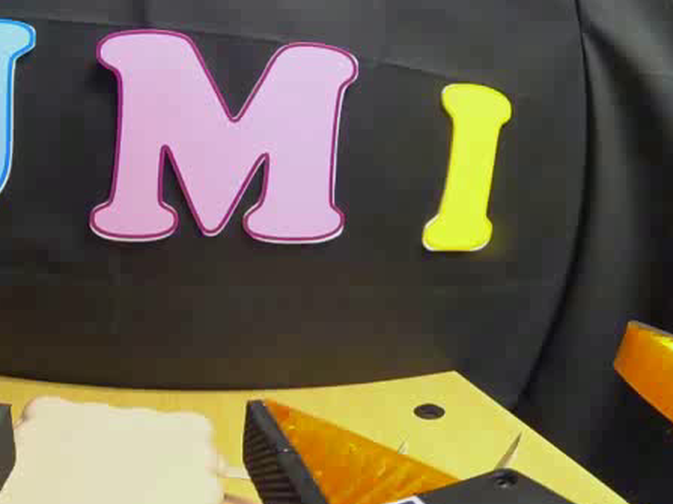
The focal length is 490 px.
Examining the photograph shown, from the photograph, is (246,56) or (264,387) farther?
(264,387)

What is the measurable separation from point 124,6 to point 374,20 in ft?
1.195

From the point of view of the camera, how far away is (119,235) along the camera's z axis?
0.578 metres

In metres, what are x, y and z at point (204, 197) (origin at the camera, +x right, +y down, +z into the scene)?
(-0.170, -0.079, 0.599)

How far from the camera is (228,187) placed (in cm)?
60.8

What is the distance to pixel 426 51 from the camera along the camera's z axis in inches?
27.39

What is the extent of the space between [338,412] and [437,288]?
27.9 cm

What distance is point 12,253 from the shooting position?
1.776 feet

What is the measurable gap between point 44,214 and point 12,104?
0.172 meters

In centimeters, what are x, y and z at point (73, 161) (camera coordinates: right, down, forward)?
(-32.4, -12.7, 52.3)

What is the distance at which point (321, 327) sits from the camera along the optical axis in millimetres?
753

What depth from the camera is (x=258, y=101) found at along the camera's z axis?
0.594 metres

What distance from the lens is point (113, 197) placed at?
0.555 metres

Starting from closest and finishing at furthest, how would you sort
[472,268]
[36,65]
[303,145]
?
[36,65] → [303,145] → [472,268]

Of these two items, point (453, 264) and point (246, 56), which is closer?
point (246, 56)

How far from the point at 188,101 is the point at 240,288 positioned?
0.306 metres

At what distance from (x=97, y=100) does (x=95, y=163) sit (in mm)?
93

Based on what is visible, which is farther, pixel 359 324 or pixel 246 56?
pixel 359 324

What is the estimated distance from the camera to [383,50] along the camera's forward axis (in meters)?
0.657

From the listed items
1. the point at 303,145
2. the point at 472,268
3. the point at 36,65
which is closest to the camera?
the point at 36,65

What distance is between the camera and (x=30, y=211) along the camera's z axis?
0.527 metres

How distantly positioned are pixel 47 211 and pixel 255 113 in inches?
12.34

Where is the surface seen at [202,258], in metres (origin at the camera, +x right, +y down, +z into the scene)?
(-0.184, 0.010, 0.649)
